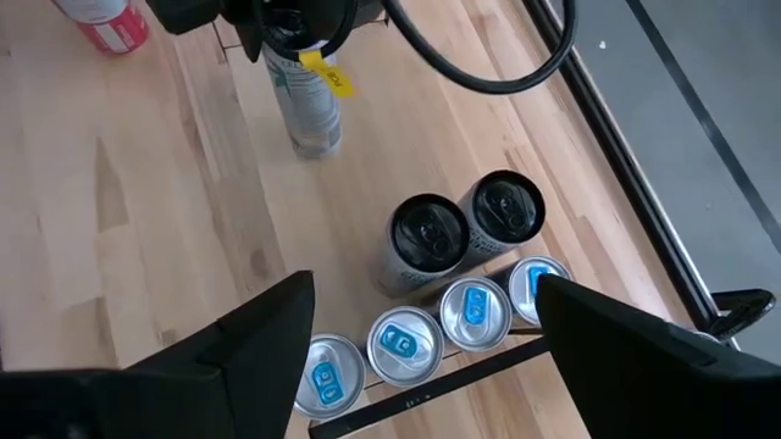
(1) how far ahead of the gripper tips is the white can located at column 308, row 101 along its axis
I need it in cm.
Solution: Around 25.6 cm to go.
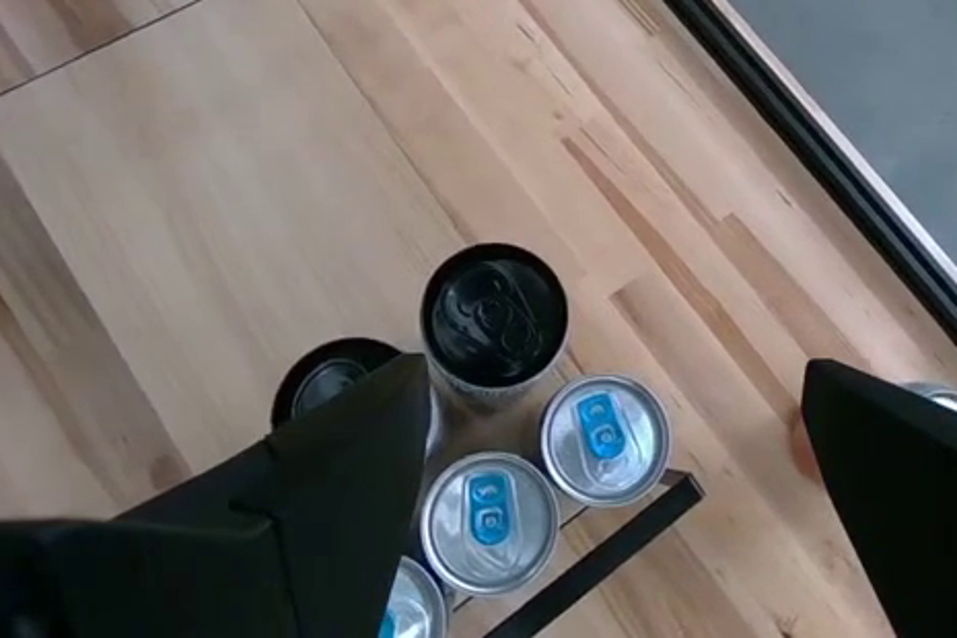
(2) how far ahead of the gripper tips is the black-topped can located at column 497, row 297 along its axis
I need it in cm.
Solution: Around 13.5 cm to go.
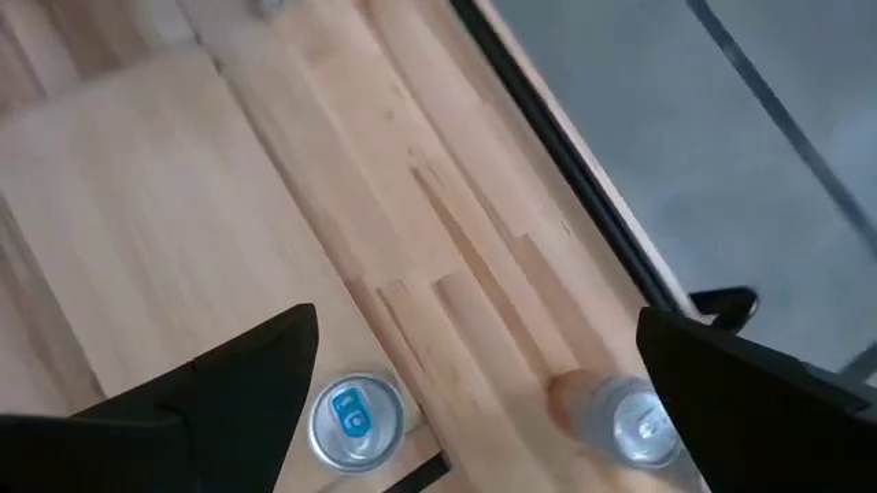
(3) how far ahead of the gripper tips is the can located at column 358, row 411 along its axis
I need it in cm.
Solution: Around 9.5 cm to go.
